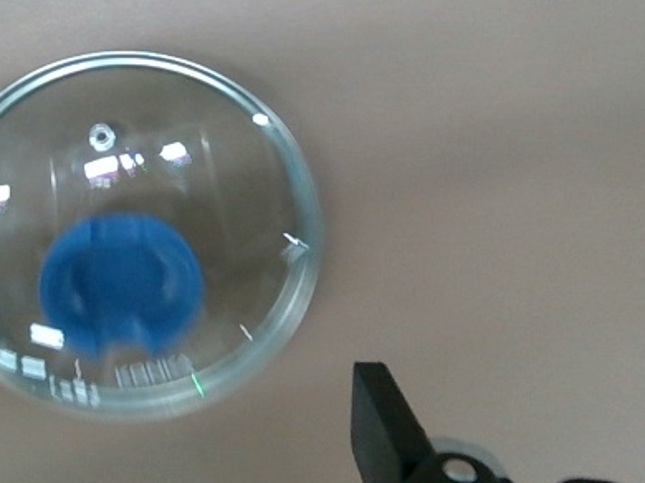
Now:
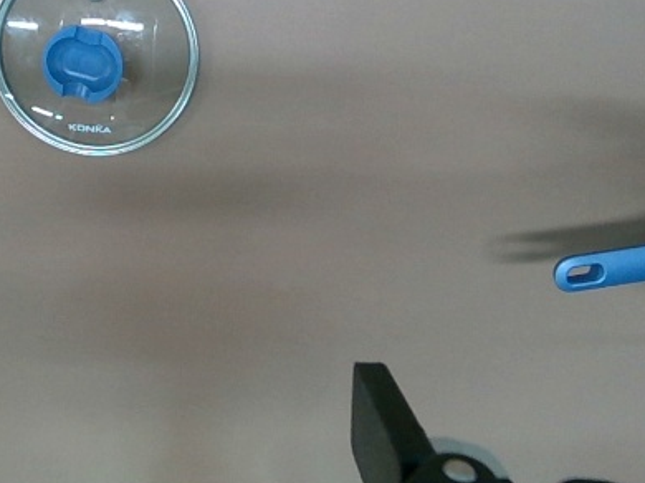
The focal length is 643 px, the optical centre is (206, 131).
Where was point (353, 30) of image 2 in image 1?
[563, 70]
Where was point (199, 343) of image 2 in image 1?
out of view
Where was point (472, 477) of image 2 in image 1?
on the gripper
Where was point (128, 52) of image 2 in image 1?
[185, 214]
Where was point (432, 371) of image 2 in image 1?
out of view
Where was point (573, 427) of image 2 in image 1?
out of view
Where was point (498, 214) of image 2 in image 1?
out of view
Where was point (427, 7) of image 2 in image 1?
out of view
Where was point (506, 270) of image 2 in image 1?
out of view
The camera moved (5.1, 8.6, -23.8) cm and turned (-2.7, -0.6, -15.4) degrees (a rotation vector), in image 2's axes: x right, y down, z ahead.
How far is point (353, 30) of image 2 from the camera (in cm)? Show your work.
In image 1: (563, 70)
Lens distortion: small
With the camera's turn undone = (563, 70) rotated by (2.7, 0.6, 15.4) degrees = (580, 138)
Shift in x = 580 - 353 = 227 px
Pixels from centre = 580 - 206 = 374 px
Depth = (focal length × move right - pixels from centre × move ahead) / shift = (643 × 5.1 - 374 × (-23.8)) / 227 = (3279.3 - (-8901.2)) / 227 = 12180.5 / 227 = 53.7 cm
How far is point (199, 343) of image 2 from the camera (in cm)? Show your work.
In image 1: out of view, so can't triangulate
Estimated depth ≈ 60.6 cm
